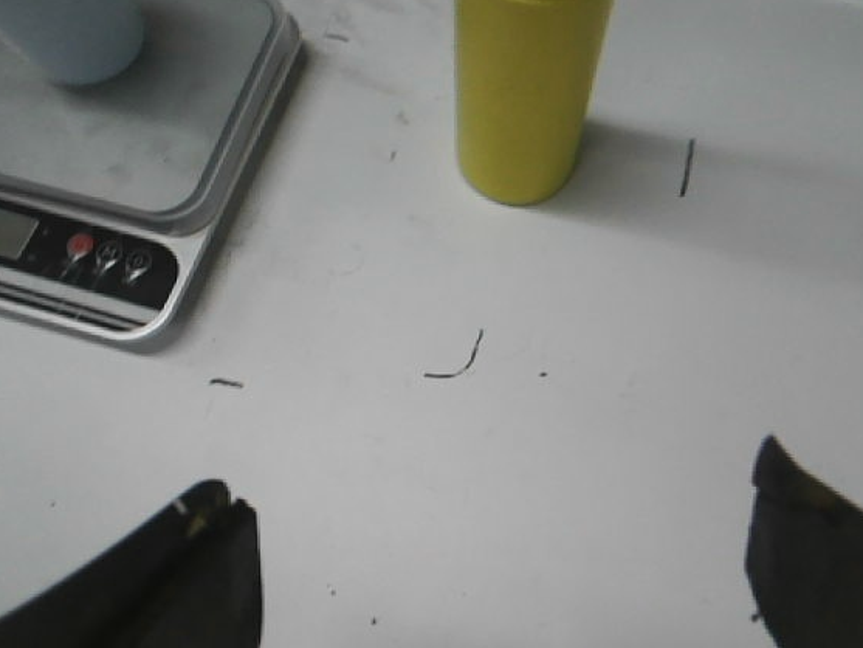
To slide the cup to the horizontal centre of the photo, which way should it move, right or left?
right
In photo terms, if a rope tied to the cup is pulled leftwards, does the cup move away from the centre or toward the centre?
away from the centre
